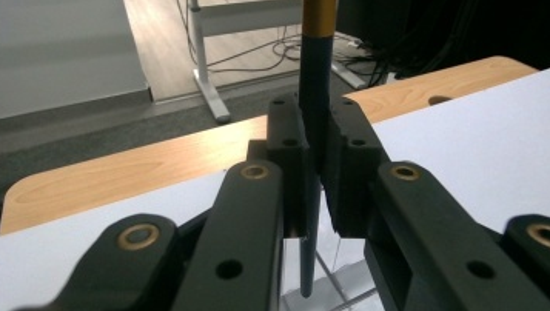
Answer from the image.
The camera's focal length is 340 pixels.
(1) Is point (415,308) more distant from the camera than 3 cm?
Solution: yes
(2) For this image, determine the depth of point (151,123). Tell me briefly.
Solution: 157.3 cm from the camera.
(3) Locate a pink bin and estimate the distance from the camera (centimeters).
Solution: I can't answer that: there isn't a pink bin in the photo.
